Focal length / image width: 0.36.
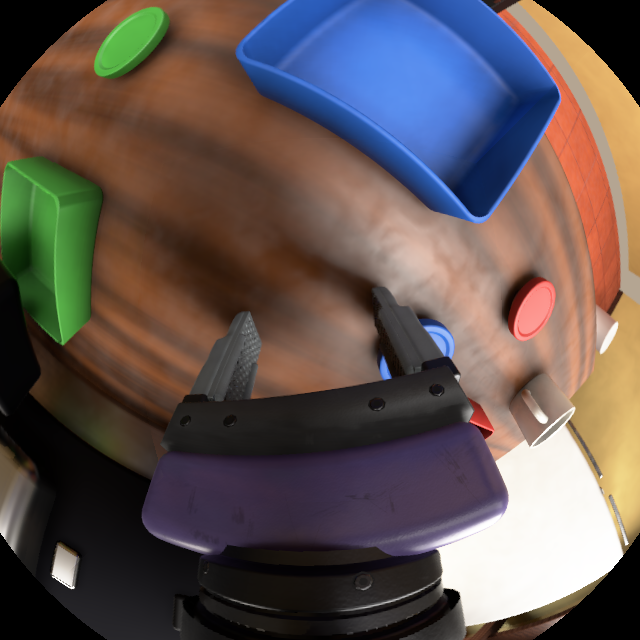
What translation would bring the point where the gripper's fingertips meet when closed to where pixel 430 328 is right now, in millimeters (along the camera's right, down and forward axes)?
(77, 7, -13)

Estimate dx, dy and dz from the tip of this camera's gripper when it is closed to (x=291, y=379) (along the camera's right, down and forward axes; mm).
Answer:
(-19, 50, 31)

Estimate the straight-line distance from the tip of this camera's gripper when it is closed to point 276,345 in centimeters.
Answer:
3.6

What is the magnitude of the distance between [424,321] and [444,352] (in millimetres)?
35

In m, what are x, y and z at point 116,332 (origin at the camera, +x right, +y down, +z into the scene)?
(-0.187, 0.011, 0.155)

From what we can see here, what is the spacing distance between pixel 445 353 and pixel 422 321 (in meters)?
0.04

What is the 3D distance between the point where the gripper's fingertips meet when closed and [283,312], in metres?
0.02

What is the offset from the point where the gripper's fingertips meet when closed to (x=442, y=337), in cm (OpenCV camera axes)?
(9.1, 1.4, -0.7)

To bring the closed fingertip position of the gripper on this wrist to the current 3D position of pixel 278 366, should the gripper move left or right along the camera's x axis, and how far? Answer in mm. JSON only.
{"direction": "left", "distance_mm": 28}

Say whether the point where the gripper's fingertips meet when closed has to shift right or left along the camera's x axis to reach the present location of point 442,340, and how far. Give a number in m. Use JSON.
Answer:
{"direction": "right", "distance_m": 0.092}

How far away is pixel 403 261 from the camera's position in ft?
0.44

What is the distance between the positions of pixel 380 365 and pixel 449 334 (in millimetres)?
54

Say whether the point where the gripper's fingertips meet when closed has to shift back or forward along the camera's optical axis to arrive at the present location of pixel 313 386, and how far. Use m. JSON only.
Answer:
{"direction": "forward", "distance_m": 0.036}

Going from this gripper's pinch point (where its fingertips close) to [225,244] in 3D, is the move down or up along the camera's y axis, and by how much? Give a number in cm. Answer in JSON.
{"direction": "up", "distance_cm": 4.3}

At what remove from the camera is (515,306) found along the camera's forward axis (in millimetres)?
139

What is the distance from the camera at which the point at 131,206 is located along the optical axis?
0.10 meters

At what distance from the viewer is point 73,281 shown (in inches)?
3.93

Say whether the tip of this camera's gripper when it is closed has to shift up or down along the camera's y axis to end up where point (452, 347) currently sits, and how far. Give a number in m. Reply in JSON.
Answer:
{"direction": "down", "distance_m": 0.022}

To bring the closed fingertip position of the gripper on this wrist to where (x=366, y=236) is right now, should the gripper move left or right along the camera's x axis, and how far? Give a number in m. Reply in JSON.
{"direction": "right", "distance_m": 0.032}

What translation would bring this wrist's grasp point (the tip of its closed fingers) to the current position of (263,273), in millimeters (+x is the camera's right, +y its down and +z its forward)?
(-30, -27, -17)
